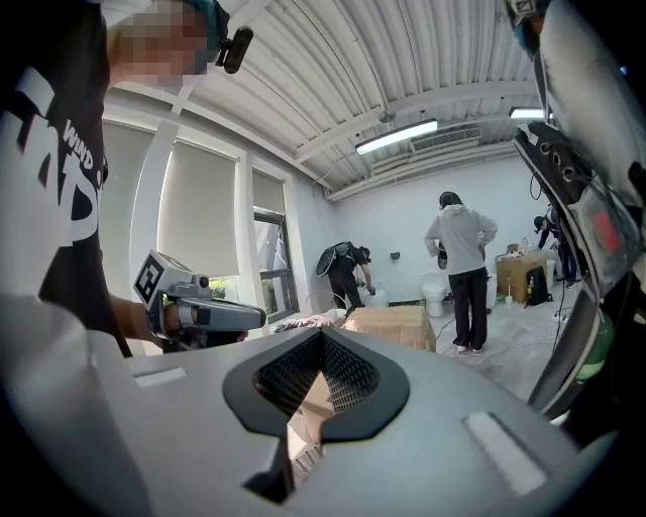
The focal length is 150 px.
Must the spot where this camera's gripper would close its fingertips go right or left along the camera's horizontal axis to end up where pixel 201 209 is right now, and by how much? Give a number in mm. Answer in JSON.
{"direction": "left", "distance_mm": 1159}

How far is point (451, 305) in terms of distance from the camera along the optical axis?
6.608ft

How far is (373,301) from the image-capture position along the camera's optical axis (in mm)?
2330

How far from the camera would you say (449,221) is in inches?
42.62

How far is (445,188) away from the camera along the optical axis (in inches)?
89.36

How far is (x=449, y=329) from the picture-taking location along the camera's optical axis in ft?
4.71

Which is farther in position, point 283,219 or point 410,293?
point 410,293

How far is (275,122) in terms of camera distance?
1.48m

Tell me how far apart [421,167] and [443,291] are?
2.09m

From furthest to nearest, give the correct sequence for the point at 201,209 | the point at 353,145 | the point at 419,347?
the point at 353,145 → the point at 201,209 → the point at 419,347

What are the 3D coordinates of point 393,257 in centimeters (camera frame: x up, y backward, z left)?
(-6.7, -283.0, -132.4)

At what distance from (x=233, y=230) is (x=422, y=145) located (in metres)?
2.98

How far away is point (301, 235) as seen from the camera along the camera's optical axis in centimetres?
219.1

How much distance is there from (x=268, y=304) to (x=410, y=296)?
8.221 ft

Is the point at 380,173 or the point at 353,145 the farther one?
the point at 380,173

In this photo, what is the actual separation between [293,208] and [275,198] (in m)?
0.31

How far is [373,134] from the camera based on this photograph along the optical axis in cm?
189.3

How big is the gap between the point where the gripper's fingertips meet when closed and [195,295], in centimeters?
19.7

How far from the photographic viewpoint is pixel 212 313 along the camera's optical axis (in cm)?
14.8

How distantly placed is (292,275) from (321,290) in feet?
1.69

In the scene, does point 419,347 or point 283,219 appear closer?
point 419,347

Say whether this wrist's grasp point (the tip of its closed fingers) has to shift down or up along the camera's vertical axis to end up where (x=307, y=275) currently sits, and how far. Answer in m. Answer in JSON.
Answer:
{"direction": "down", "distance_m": 0.238}

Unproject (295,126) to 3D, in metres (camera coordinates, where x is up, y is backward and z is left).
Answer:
(1.649, -1.617, 0.384)

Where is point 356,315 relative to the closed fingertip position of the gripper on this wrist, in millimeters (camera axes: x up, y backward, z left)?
(-390, -948, -238)

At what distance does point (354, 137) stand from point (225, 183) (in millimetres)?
1883

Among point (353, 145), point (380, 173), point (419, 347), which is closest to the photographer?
point (419, 347)

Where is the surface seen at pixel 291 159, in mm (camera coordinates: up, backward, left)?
(1377, -1971, 487)
